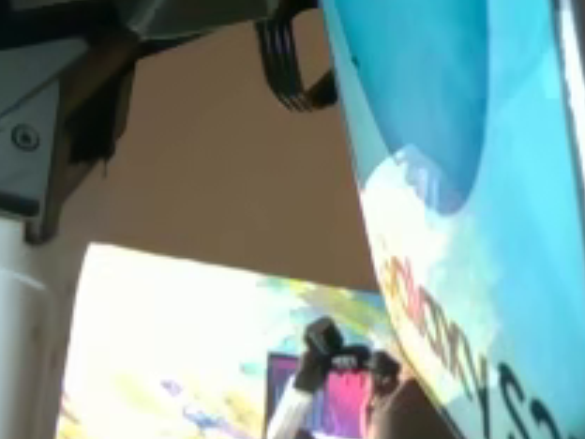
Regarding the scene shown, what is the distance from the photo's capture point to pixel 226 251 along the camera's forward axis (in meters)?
0.920

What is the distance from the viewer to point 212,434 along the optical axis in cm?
253.2

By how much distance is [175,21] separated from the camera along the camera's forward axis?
0.126m

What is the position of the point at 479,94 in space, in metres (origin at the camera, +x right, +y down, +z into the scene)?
(0.011, -0.008, 0.054)

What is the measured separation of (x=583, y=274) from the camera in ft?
0.144

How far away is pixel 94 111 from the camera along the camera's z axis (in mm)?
254

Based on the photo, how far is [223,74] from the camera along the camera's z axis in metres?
0.853

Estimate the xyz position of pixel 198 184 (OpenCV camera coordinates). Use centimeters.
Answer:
(-8.2, -3.3, 90.0)

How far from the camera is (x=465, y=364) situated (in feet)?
0.244

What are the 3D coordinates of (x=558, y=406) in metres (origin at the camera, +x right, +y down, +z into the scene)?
(0.016, 0.011, 0.053)

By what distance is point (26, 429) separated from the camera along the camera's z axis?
0.296 m

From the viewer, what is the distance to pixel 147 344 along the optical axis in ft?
8.227
